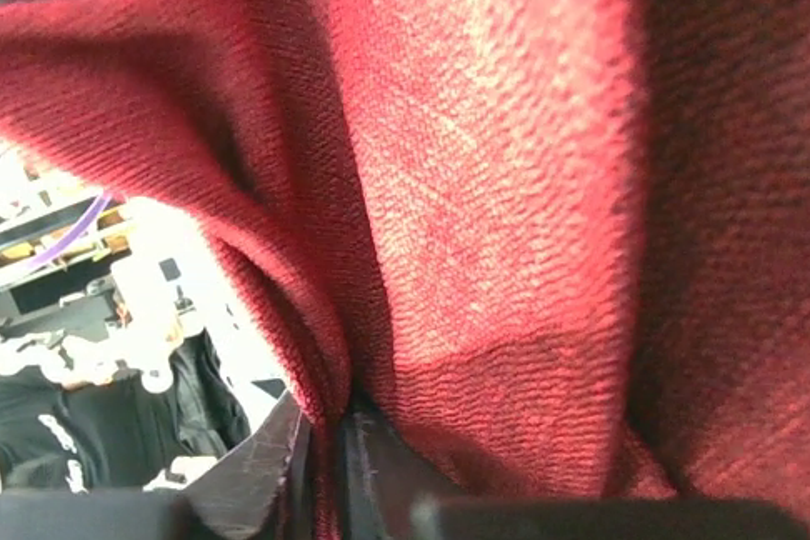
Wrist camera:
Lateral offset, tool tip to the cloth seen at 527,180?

Right: 0.022 m.

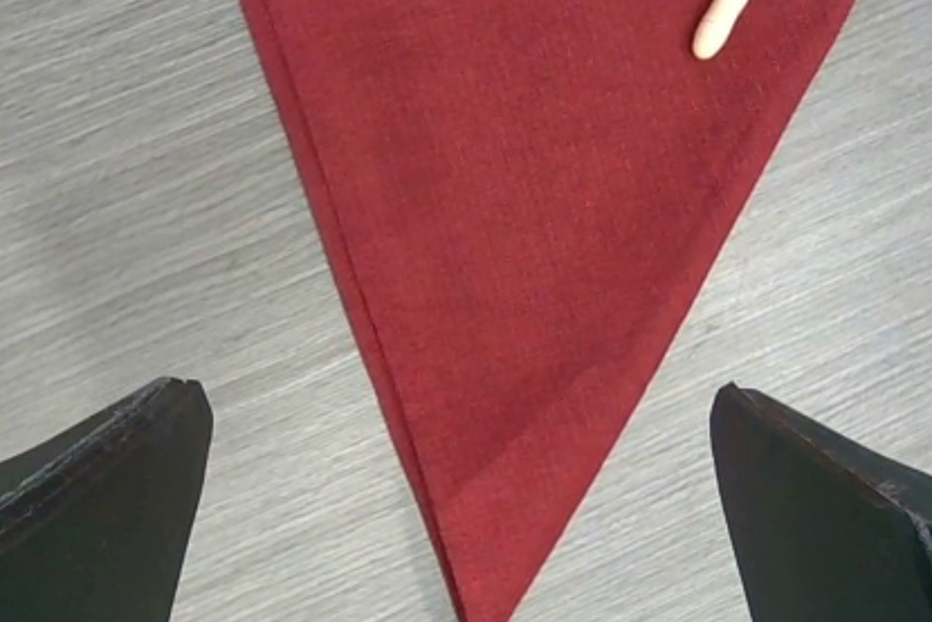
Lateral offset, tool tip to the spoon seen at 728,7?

Right: 0.101 m.

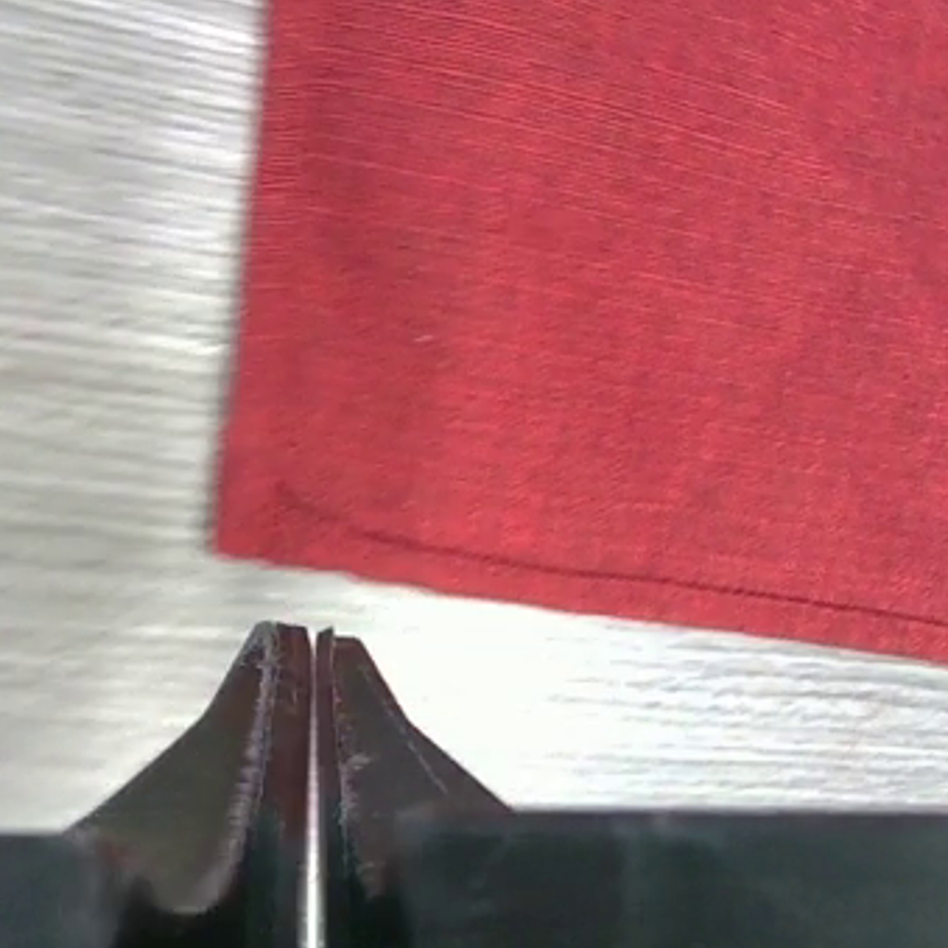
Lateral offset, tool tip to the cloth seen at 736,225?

Right: 0.080 m.

